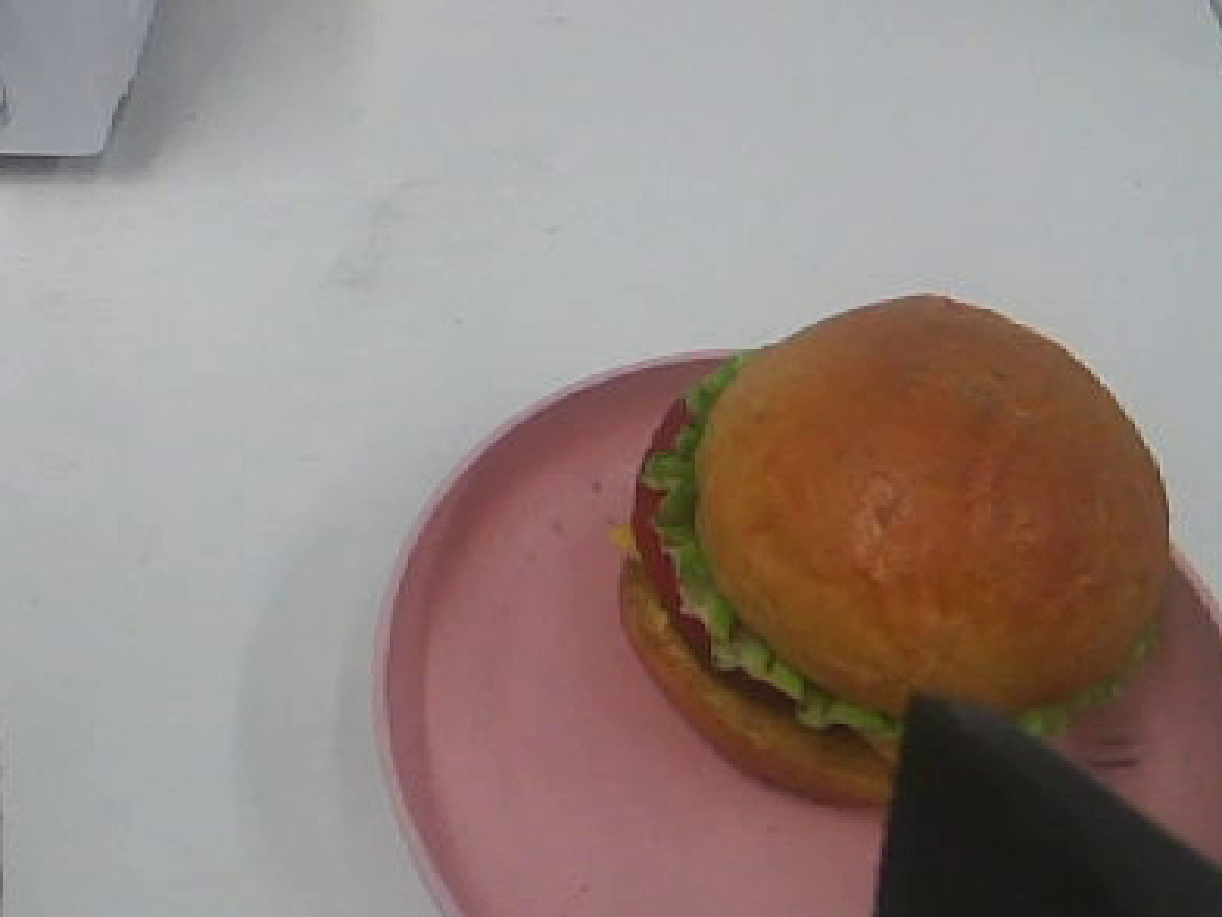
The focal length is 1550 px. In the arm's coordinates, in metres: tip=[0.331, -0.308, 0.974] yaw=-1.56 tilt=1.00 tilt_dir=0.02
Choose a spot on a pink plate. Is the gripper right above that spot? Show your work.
Pink plate: at (674, 909)
Going straight down, the gripper lands: below the picture
Error right in the picture ≈ 0.058 m
Error up in the picture ≈ 0.075 m
Picture right, in the arm's axes = (cos(yaw), sin(yaw)) = (cos(-1.56), sin(-1.56)) = (0.011, -1.000)
Picture up, in the arm's axes = (-sin(yaw), cos(yaw)) = (1.000, 0.011)
Move = error right · picture right + error up · picture up = 0.058 · (0.011, -1.000) + 0.075 · (1.000, 0.011) = (0.076, -0.057) m
New position = tip + move = (0.331, -0.308) + (0.076, -0.057) = (0.407, -0.365) m
Length of the move = √(0.076² + (-0.057)²) = 0.095 m
Lined up (within 0.02 m)? 0.095 ≥ 0.02, so no
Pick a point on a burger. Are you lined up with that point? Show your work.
Burger: at (902, 503)
Going straight down, the gripper lands: below the picture
Error right in the picture ≈ 0.099 m
Error up in the picture ≈ 0.132 m
Picture right, in the arm's axes = (cos(yaw), sin(yaw)) = (cos(-1.56), sin(-1.56)) = (0.011, -1.000)
Picture up, in the arm's axes = (-sin(yaw), cos(yaw)) = (1.000, 0.011)
Move = error right · picture right + error up · picture up = 0.099 · (0.011, -1.000) + 0.132 · (1.000, 0.011) = (0.133, -0.098) m
New position = tip + move = (0.331, -0.308) + (0.133, -0.098) = (0.464, -0.406) m
Length of the move = √(0.133² + (-0.098)²) = 0.165 m
Lined up (within 0.02 m)? 0.165 ≥ 0.02, so no
